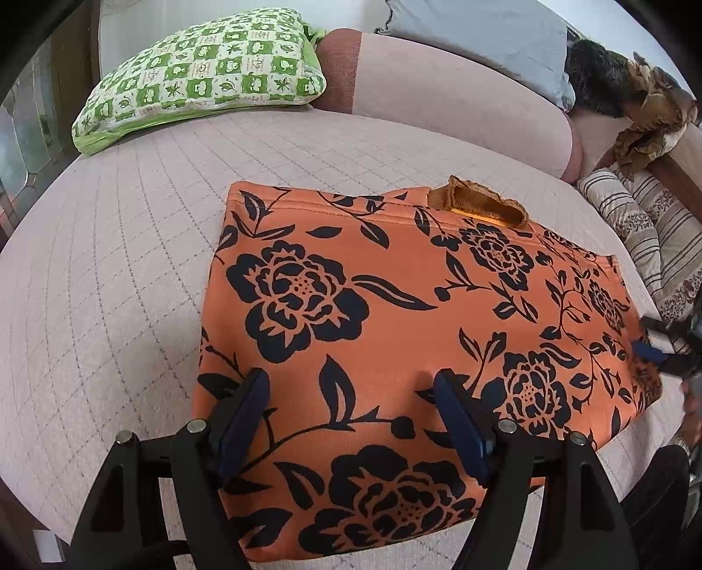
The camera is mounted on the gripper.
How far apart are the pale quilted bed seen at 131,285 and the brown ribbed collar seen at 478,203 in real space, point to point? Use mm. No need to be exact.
337
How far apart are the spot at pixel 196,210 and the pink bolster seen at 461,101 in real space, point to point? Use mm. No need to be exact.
599
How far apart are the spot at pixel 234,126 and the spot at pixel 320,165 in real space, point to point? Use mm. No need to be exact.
208
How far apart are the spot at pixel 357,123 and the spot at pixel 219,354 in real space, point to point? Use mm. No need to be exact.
474
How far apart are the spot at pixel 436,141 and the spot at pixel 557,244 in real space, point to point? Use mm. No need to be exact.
310
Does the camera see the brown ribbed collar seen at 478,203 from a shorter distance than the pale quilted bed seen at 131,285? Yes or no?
no
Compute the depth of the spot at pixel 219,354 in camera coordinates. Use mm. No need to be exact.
109
